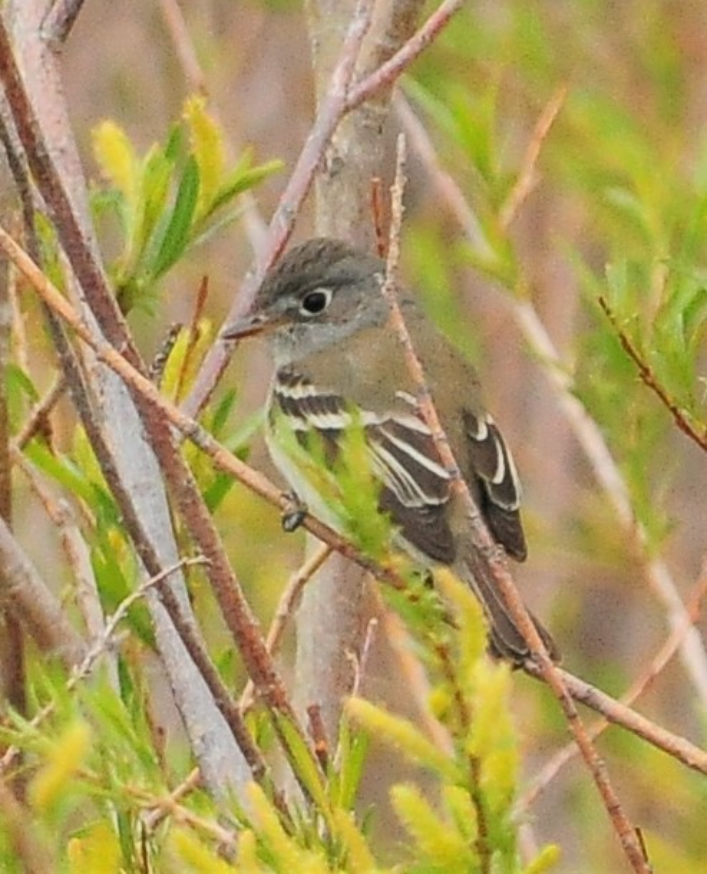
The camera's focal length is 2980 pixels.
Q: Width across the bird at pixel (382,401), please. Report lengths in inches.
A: 2.0 inches
